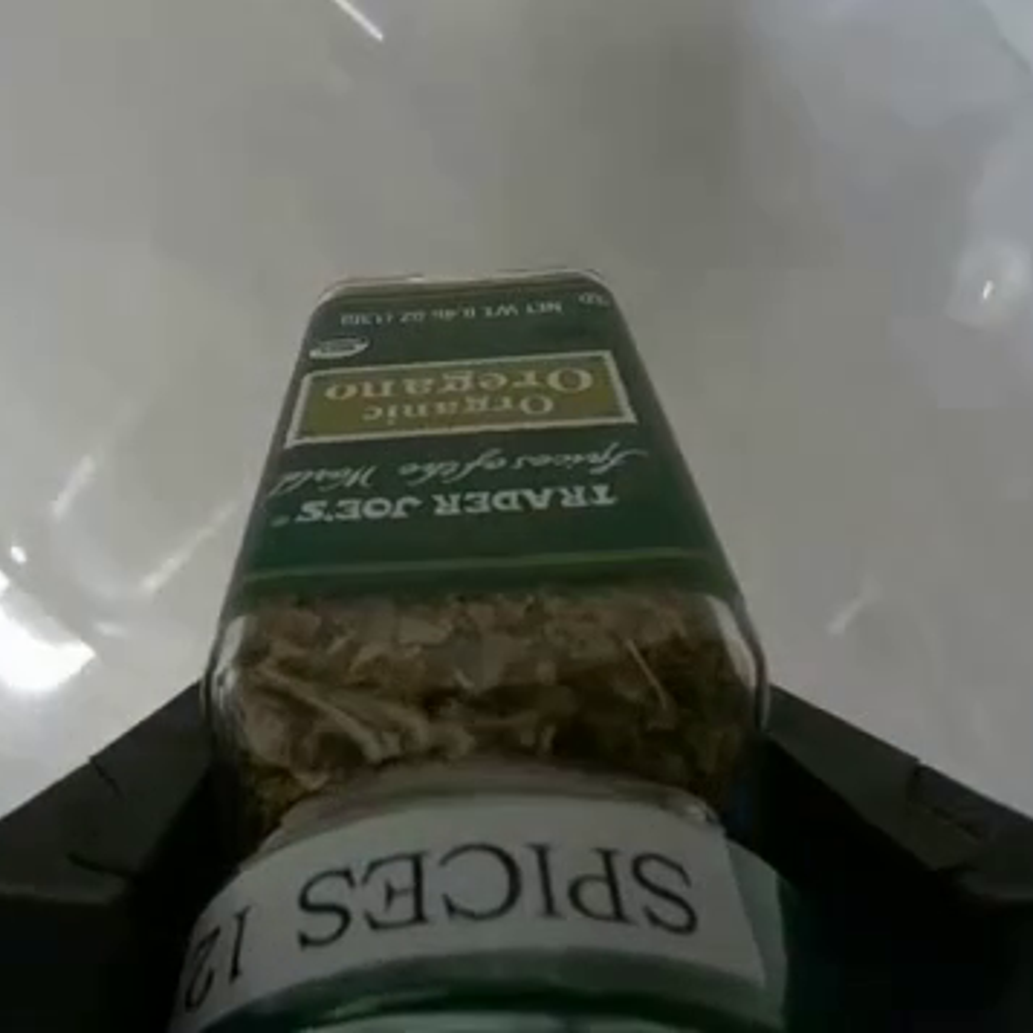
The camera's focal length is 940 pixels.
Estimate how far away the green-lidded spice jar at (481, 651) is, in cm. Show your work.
Physical size ≈ 4.0 cm
Endpoints: (216, 653), (757, 650)
Size in pixels = √((757 − 216)² + (653 − 650)²) = 541 px
Distance from the camera = focal length × physical size / size in pixels = 940 × 4.0 / 541 = 7.0 cm
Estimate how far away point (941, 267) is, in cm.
15.4
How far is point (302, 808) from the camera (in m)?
0.064
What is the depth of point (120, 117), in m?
0.176
